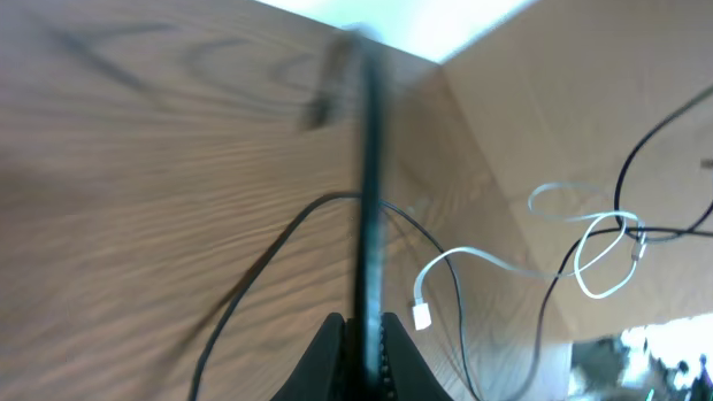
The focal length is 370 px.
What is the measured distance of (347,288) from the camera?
371 millimetres

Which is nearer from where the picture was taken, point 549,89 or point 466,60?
point 549,89

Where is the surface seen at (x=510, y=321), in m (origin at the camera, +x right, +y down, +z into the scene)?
(0.278, 0.219, 0.669)

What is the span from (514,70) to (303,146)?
2.375ft

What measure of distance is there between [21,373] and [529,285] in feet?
2.912

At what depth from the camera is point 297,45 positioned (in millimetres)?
485

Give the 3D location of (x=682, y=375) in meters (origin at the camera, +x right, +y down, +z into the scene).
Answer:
(1.792, 0.962, 2.000)

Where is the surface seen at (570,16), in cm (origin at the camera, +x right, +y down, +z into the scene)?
(48.6, -41.7, 83.2)

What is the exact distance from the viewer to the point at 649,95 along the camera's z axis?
2.576 ft

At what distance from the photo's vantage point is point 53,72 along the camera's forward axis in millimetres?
240

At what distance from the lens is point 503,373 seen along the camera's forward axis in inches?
22.07

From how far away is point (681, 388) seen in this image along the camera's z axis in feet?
6.392

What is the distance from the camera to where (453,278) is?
0.565 metres

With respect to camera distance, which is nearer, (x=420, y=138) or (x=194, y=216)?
(x=194, y=216)

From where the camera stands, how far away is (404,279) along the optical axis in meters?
0.456

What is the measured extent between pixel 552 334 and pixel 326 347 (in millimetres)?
941

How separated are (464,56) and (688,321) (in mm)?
834

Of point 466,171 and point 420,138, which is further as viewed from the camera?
point 466,171

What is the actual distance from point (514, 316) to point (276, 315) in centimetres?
56.0

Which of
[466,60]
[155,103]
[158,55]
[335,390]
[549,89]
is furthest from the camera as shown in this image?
[466,60]

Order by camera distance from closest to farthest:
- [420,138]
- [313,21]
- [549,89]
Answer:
[313,21] → [420,138] → [549,89]

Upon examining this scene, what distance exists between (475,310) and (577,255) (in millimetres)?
508

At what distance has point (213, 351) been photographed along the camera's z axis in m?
0.247
